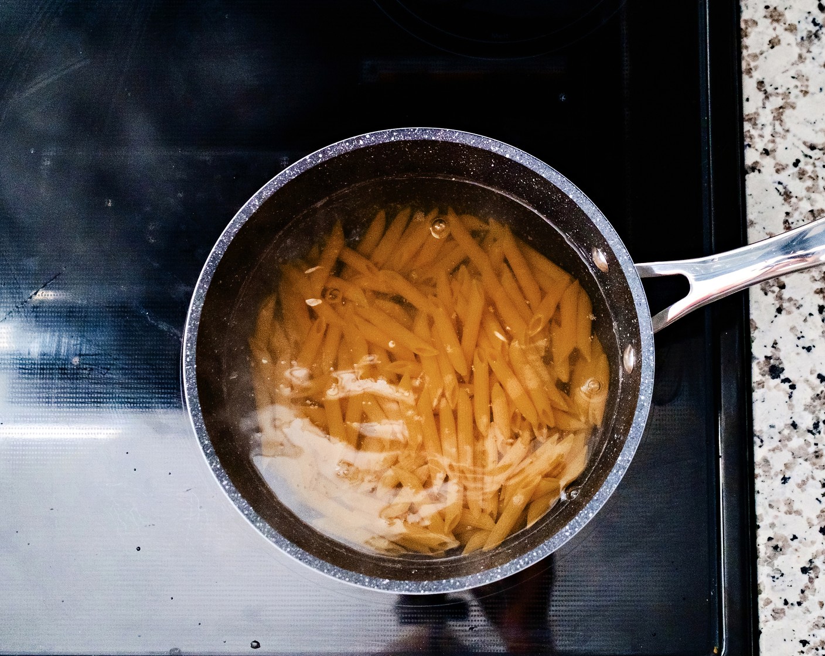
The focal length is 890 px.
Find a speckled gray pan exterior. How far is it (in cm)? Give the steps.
Position in the image: (355, 204)
Edges: (186, 395), (629, 260)
Apparent span = sqrt((629 - 186)**2 + (395 - 260)**2) = 463 px
Real span ~ 20.3 cm
Distance from the camera = focal length * real span / apparent span = 890 * 20.3 / 463 = 39.0 cm
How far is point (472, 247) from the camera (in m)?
0.406
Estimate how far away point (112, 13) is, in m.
0.431
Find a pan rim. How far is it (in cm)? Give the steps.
Position in the image: (641, 362)
Edges: (202, 270), (634, 451)
Apparent span = sqrt((634 - 202)**2 + (451 - 270)**2) = 468 px
Real span ~ 19.4 cm
Distance from the camera = focal length * real span / apparent span = 890 * 19.4 / 468 = 36.9 cm
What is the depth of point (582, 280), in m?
0.404
